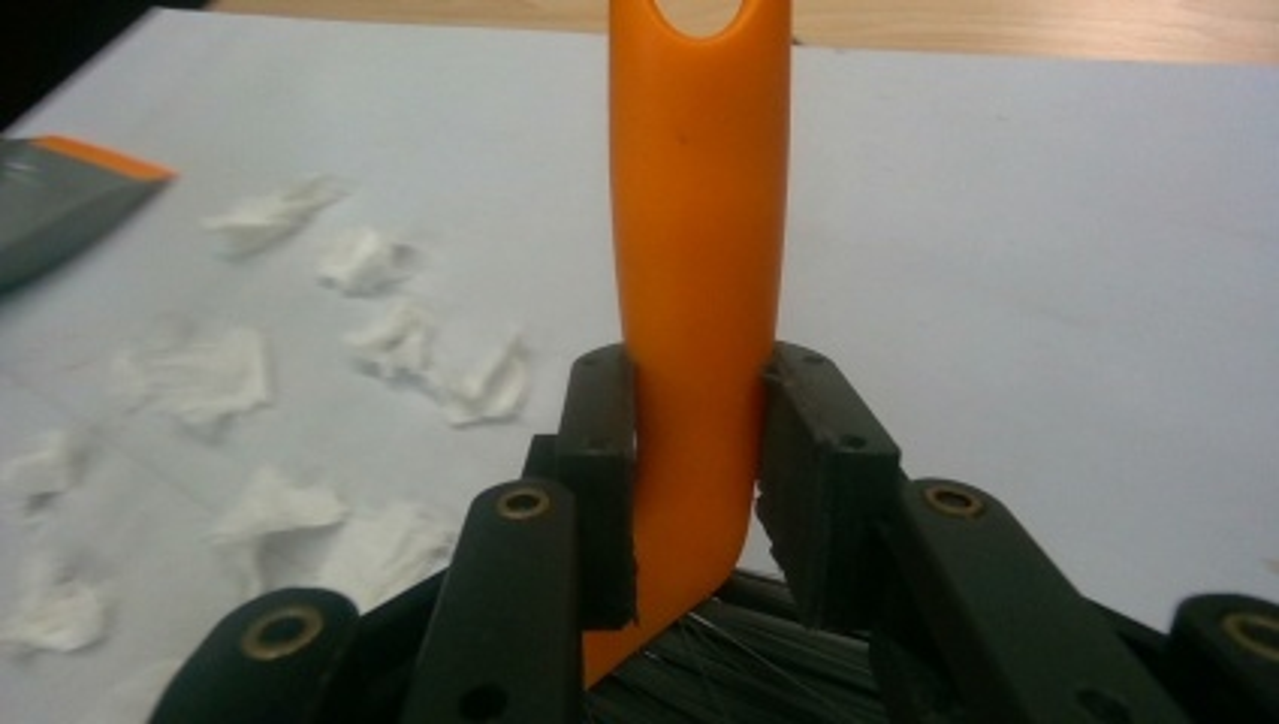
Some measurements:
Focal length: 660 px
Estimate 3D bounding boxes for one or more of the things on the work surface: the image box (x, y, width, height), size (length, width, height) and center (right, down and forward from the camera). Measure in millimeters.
- crumpled white paper: [211, 468, 136, 129], [42, 32, 25], [-121, 55, 225] mm

